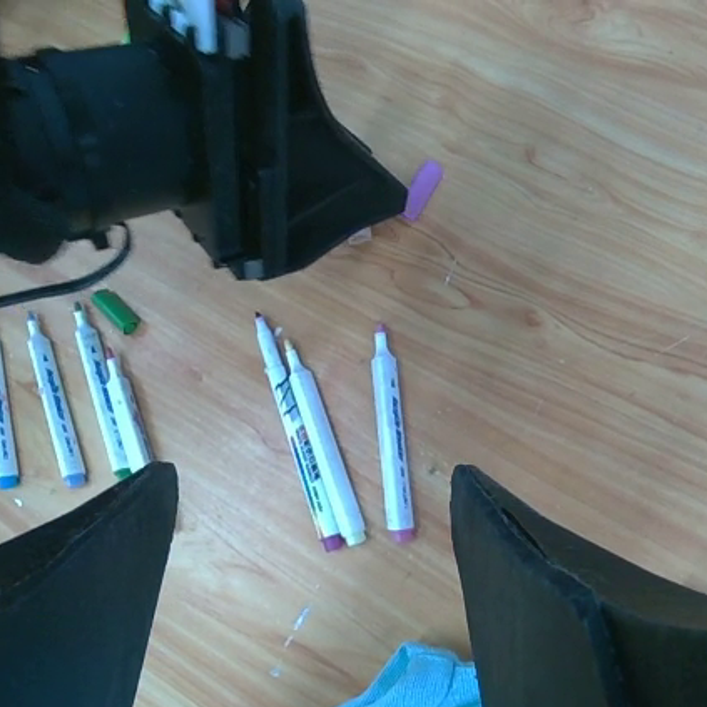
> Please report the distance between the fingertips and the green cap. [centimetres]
26.7 cm
